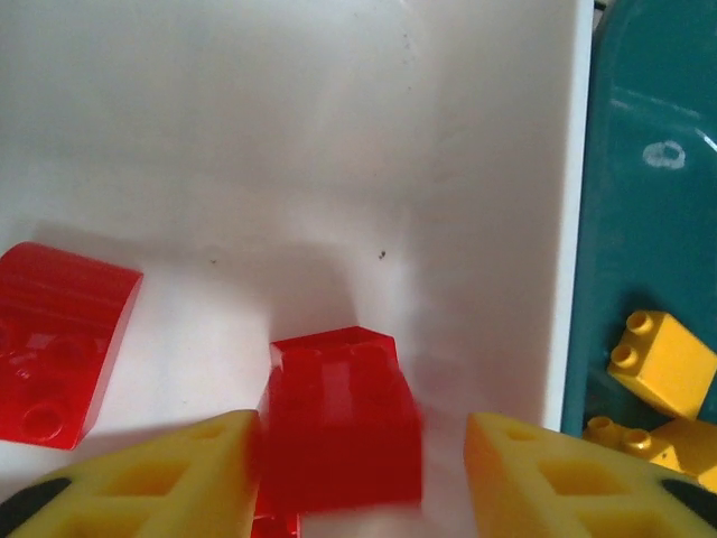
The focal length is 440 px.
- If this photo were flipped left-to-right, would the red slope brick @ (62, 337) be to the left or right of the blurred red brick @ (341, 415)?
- Right
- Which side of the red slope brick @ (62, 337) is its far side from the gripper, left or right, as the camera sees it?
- Left
